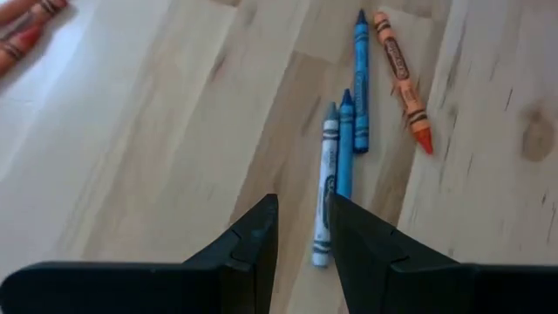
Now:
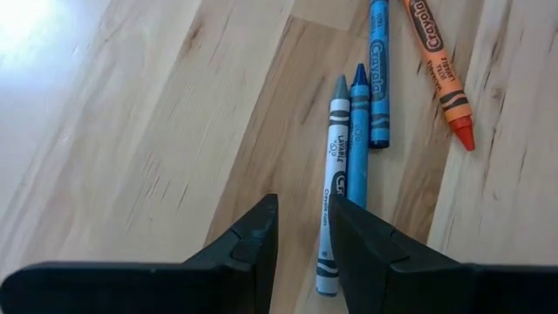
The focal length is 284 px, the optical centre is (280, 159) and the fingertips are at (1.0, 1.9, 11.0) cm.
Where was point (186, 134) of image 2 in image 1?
[212, 144]
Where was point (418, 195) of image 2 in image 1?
[391, 189]
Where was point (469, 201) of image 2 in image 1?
[429, 193]
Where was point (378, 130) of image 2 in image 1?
[360, 139]
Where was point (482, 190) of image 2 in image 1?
[439, 185]
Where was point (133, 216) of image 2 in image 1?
[171, 209]
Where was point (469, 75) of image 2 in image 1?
[430, 97]
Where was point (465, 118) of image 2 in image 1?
[425, 130]
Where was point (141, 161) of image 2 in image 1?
[178, 165]
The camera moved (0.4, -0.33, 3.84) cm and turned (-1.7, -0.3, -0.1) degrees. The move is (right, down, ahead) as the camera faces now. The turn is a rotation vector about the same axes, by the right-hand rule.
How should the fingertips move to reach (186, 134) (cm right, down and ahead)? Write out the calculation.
Match in image 1: (212, 144)
Lens distortion: small
Corrected for the turn = (212, 144) rotated by (1.7, 0.3, 0.1) degrees = (213, 135)
Shift in x = 213 - 186 = 27 px
Pixels from centre = 213 - 280 = -67 px
Depth = (focal length * move right - pixels from centre * move ahead) / shift = (284 * 0.4 - (-67) * 3.84) / 27 = (113.6 - (-257.28)) / 27 = 370.88 / 27 = 13.7 cm
Right of the camera = (x - centre x) * depth / focal length = (186 - 280) * 13.7 / 284 = -4.5 cm
Down from the camera = (y - centre y) * depth / focal length = (134 - 159) * 13.7 / 284 = -1.2 cm
From the fingertips = (right, down, depth) - fingertips = (-4.5, -1.2, 13.7) - (1.0, 1.9, 11.0) = (-5.5, -3.1, 2.7) cm
If I closed now, would that point be between the fingertips? no
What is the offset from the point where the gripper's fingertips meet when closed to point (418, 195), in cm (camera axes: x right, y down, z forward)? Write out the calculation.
Match in image 1: (391, 189)
Lens distortion: small
Corrected for the turn = (391, 189) rotated by (1.7, 0.3, 0.1) degrees = (392, 181)
Shift in x = 392 - 418 = -26 px
Pixels from centre = 392 - 280 = 112 px
Depth = (focal length * move right - pixels from centre * move ahead) / shift = (284 * 0.4 - 112 * 3.84) / (-26) = (113.6 - 430.08) / (-26) = -316.48 / (-26) = 12.2 cm
Right of the camera = (x - centre x) * depth / focal length = (418 - 280) * 12.2 / 284 = 5.9 cm
Down from the camera = (y - centre y) * depth / focal length = (195 - 159) * 12.2 / 284 = 1.5 cm
From the fingertips = (right, down, depth) - fingertips = (5.9, 1.5, 12.2) - (1.0, 1.9, 11.0) = (4.9, -0.4, 1.2) cm
If I closed now, would that point be between the fingertips? maybe
